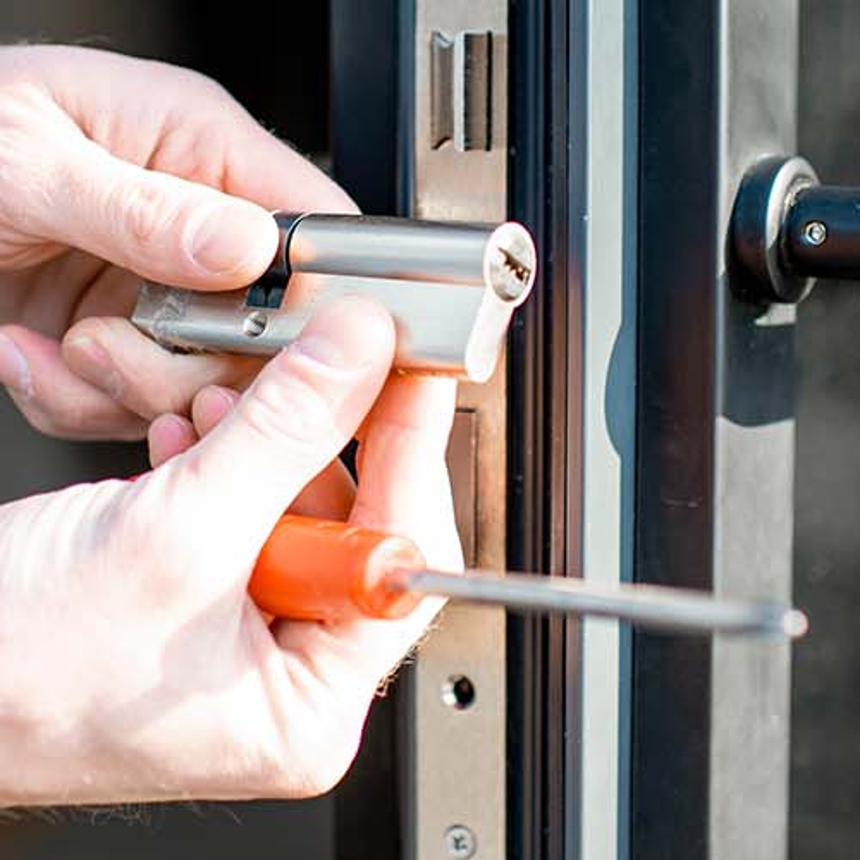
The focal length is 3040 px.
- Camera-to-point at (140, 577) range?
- Roughly 0.679 m from the viewpoint.
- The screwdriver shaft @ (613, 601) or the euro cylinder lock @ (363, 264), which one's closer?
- The screwdriver shaft is nearer the lens.
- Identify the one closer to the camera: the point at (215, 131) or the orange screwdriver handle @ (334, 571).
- It's the orange screwdriver handle @ (334, 571).
